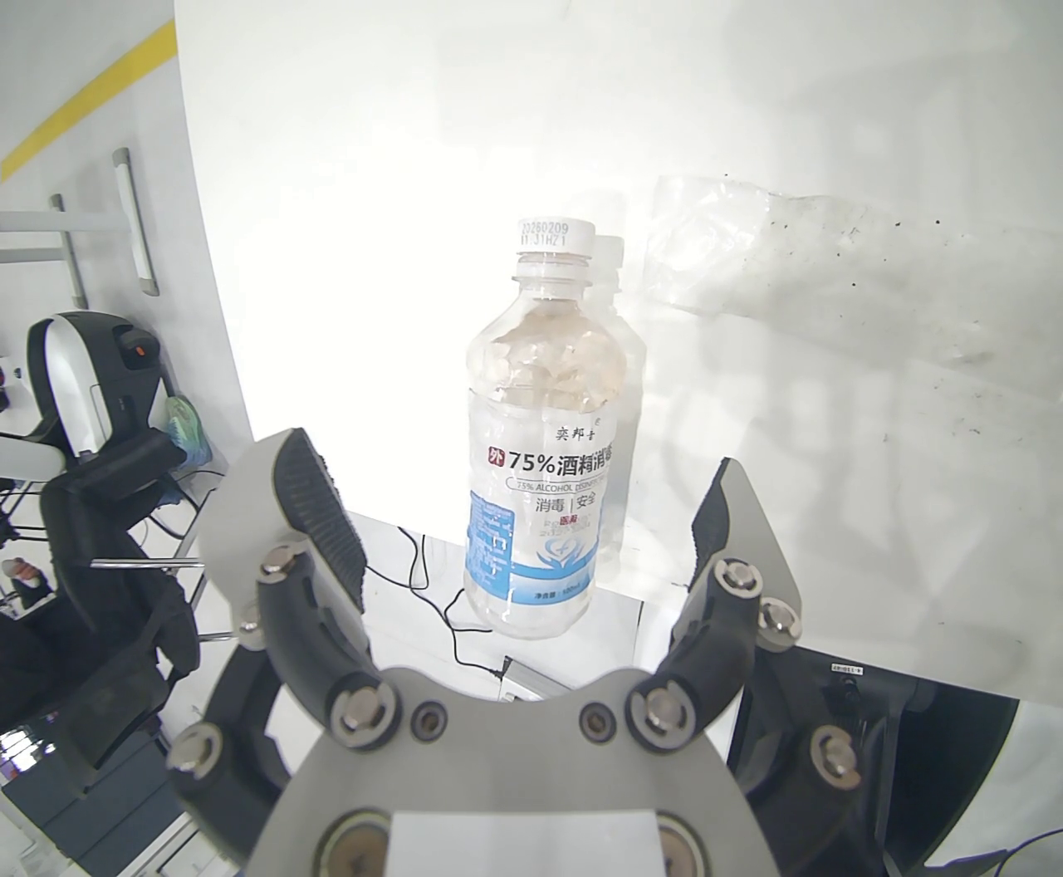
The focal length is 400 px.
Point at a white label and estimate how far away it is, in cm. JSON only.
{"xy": [541, 467], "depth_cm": 15.2}
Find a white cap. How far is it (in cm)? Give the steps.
Position in the image: (566, 236)
Opposite edges: (518, 233), (594, 239)
Size in the image = √((594 − 518)² + (239 − 233)²) = 76 px
Physical size ≈ 2.8 cm
Distance from the camera = focal length × physical size ÷ size in the image = 400 × 2.8 ÷ 76 = 14.7 cm
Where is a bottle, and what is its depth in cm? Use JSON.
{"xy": [544, 366], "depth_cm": 14.9}
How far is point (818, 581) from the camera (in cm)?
17.9
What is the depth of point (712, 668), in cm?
6.6
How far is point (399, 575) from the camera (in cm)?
127.3
